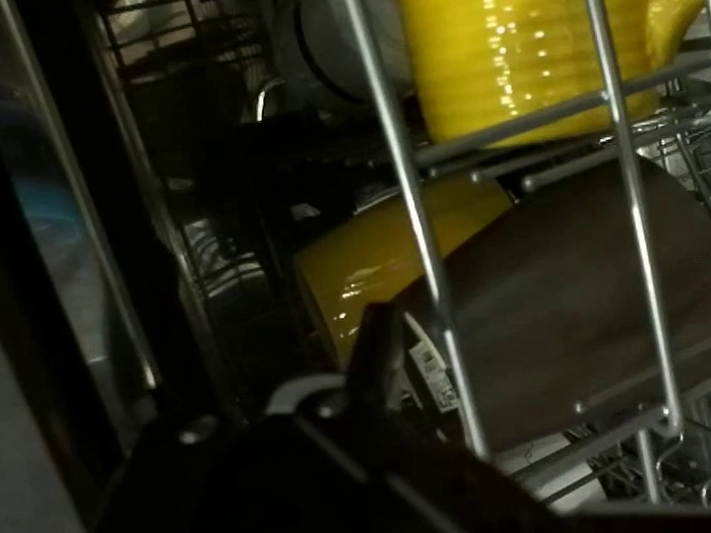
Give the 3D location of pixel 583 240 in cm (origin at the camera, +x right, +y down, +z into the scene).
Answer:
(7.8, -0.9, 24.6)

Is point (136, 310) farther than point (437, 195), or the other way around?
point (437, 195)

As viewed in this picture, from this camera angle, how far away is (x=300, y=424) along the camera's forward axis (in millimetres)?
113

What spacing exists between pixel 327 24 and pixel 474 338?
185 mm

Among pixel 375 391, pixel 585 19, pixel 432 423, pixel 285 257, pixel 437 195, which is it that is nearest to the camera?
pixel 375 391

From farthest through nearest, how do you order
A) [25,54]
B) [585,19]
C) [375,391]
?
[585,19]
[25,54]
[375,391]

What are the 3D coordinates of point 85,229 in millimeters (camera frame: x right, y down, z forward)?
(-61, -9, 182)

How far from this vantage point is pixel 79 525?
13.5cm

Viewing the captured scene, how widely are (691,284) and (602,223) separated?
0.117 ft

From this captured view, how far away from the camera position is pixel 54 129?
17.9 cm

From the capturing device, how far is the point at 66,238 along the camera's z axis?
180mm

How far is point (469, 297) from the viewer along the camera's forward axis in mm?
247

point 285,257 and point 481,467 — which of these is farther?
point 285,257

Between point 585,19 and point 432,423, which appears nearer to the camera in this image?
point 585,19

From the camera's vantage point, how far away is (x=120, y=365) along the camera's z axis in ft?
0.613

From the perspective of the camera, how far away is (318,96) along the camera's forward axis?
413mm

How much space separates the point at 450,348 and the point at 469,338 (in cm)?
6.5

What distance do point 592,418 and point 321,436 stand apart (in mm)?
136

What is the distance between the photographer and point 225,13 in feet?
1.942

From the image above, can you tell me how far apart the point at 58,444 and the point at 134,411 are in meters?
0.056

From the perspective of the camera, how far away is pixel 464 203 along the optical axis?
34.4 cm

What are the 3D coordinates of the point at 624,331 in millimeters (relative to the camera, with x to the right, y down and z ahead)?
(88, 21, 234)

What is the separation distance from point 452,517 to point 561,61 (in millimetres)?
161
